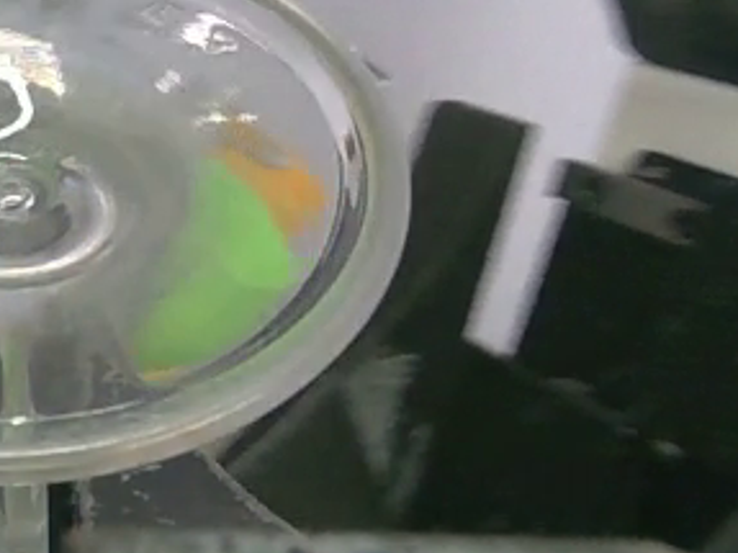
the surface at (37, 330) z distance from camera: 3.6 inches
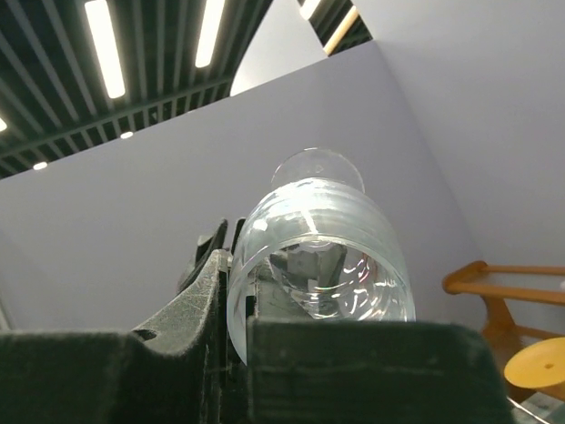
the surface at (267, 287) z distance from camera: 4.1 inches
